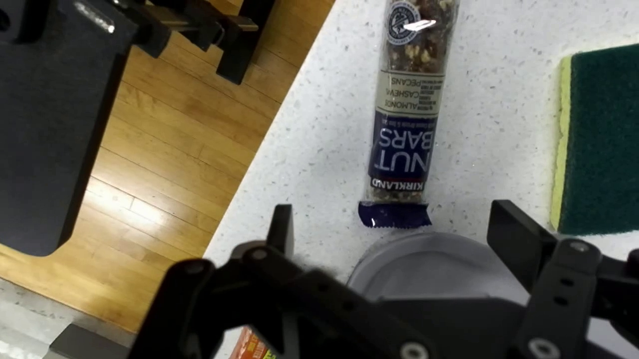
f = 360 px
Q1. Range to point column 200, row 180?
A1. 119.6 cm

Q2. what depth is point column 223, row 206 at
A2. 122.4 cm

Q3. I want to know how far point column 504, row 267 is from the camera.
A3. 23.6 cm

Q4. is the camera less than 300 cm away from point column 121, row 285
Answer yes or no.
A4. yes

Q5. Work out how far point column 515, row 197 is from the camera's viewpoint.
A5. 23.5 cm

